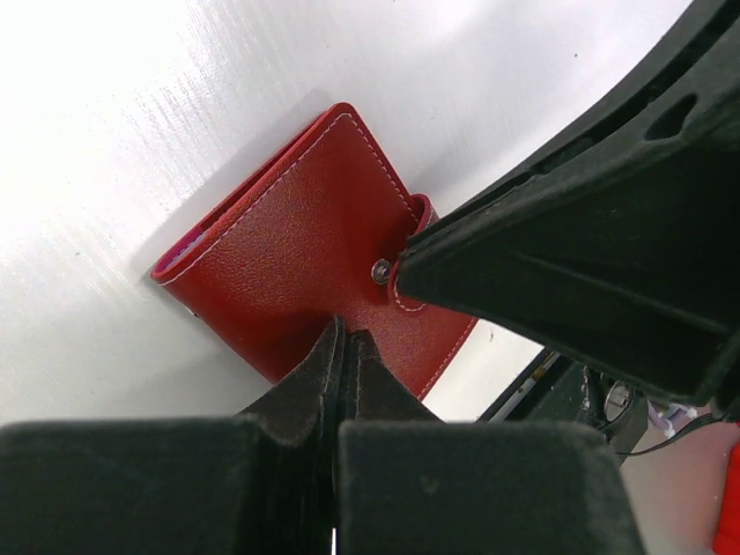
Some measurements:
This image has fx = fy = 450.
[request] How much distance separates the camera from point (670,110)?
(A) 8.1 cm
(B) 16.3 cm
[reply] A
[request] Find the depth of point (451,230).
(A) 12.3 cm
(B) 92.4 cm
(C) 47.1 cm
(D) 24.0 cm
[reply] A
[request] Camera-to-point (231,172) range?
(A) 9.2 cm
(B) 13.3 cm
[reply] B
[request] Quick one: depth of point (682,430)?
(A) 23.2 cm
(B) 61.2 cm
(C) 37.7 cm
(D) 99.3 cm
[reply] C
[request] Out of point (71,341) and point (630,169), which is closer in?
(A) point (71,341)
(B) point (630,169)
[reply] B
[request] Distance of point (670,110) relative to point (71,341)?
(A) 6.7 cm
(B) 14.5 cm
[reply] B
